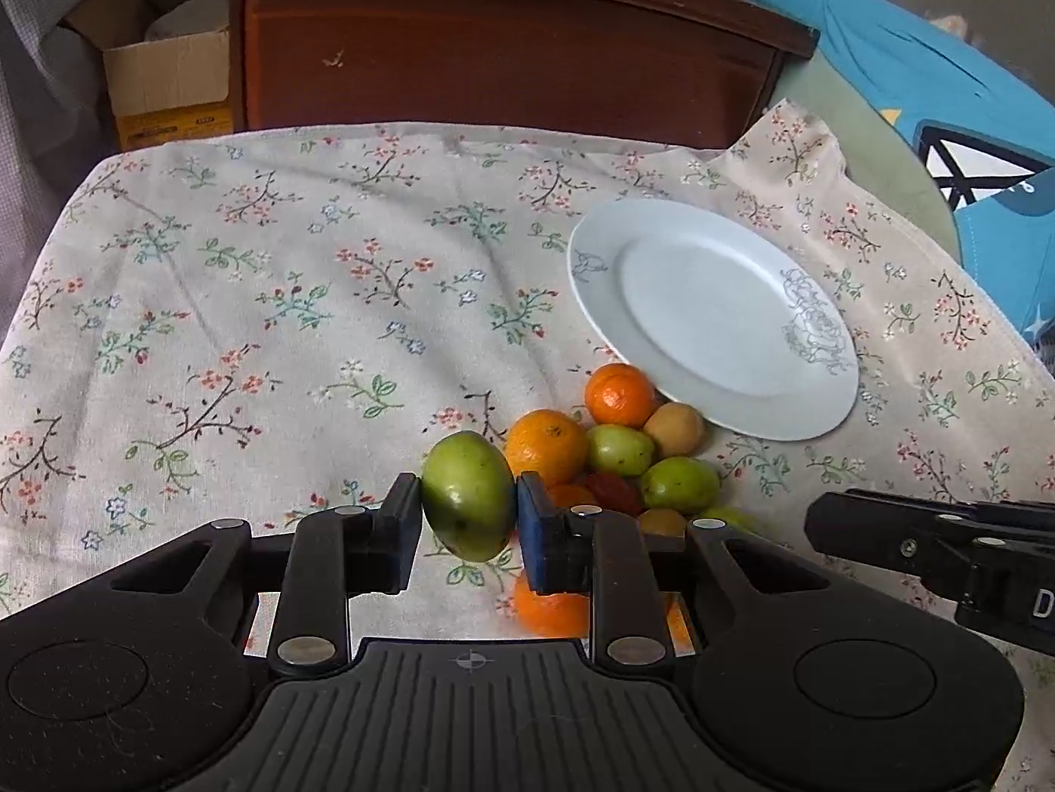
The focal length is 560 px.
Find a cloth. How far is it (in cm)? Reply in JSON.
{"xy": [255, 325], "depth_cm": 26.4}
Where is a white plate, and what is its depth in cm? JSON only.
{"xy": [691, 297], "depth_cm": 32.7}
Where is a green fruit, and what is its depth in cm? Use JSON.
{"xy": [469, 502], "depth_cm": 14.0}
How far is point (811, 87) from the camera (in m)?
0.391
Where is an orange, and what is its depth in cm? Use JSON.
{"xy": [620, 396], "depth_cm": 24.1}
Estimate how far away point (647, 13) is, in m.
0.353
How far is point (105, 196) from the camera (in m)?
0.307
